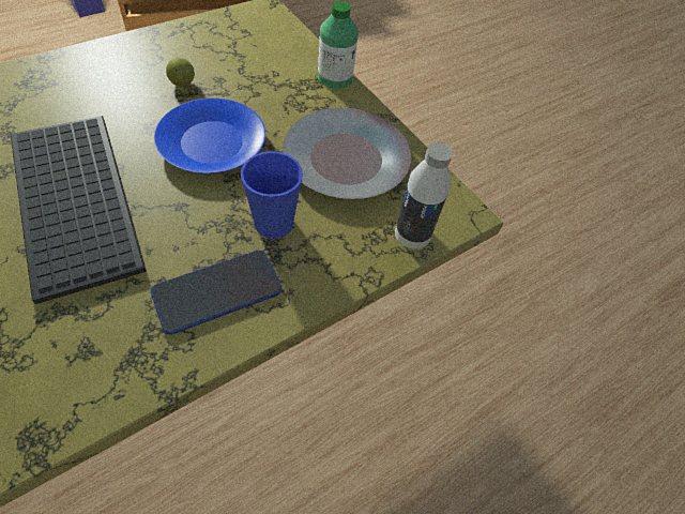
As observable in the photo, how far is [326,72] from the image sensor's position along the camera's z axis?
865mm

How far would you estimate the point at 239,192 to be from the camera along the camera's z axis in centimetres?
73.3

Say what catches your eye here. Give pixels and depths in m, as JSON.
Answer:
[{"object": "bottle", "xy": [425, 197], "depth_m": 0.615}, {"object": "cup", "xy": [272, 180], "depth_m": 0.677}, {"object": "plate", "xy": [209, 135], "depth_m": 0.788}]

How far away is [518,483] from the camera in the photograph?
121.0 cm

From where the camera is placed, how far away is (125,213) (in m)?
0.68

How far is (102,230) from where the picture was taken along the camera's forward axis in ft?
2.15

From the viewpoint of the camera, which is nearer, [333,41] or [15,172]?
[15,172]

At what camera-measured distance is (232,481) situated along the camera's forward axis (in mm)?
1160

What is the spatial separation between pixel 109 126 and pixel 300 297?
424 mm

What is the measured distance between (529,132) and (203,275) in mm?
1667

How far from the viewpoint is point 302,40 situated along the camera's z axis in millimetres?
961

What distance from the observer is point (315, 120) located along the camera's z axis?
2.660 feet

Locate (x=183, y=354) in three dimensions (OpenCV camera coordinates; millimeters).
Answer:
(-184, 113, 585)

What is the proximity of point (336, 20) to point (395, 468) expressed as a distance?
0.98m

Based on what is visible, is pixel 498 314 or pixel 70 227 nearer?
pixel 70 227

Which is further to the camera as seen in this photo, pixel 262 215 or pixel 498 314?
pixel 498 314

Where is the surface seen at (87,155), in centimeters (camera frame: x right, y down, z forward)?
(-36.6, -14.5, 72.5)

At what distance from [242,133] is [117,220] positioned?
239 millimetres
